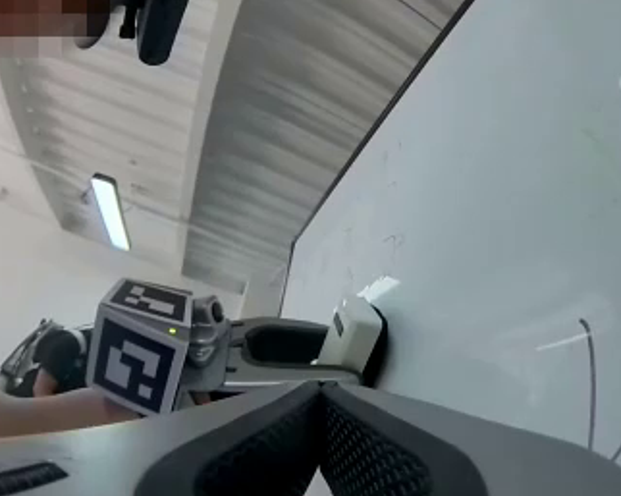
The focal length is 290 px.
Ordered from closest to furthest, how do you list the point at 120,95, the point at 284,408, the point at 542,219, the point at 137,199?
the point at 284,408
the point at 542,219
the point at 120,95
the point at 137,199

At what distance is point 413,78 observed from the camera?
1.079 ft

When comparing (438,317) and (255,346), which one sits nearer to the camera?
(438,317)

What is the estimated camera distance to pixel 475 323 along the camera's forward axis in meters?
0.151

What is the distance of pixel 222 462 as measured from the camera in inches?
2.54

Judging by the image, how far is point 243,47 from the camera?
1379 mm

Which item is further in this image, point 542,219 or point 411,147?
point 411,147

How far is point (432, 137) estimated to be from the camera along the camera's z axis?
0.826ft

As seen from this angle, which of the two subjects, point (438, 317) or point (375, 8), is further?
point (375, 8)

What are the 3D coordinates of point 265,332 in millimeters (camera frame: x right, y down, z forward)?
(-41, 76, 256)

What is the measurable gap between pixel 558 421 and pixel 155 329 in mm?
211

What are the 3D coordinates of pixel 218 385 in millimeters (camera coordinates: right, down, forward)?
(-60, 89, 177)

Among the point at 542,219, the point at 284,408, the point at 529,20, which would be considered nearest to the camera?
the point at 284,408

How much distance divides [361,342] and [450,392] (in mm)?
71

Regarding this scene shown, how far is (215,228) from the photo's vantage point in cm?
297.5

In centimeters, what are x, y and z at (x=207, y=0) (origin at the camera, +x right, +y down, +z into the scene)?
(-53.7, -122.7, 114.9)

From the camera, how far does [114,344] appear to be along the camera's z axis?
6.39 inches

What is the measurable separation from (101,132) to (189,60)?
1.075 meters

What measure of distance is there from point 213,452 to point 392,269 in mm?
219

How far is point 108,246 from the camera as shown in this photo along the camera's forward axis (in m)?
3.309

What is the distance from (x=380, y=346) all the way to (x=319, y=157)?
6.340 feet

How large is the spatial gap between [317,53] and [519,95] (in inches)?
61.26

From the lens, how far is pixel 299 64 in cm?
145.2
